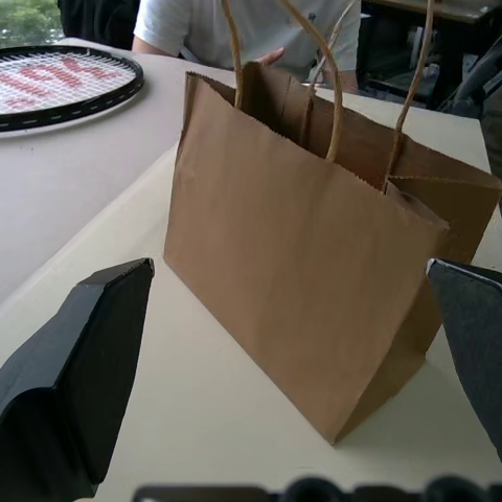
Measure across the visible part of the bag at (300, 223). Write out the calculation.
Actual size ≈ 16.5 cm
Endpoints: (222, 323), (380, 124)
Size in the image = √((380 − 222)² + (323 − 124)²) = 254 px
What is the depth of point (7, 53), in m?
0.64
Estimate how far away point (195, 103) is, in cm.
26.6
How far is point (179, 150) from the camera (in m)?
0.29
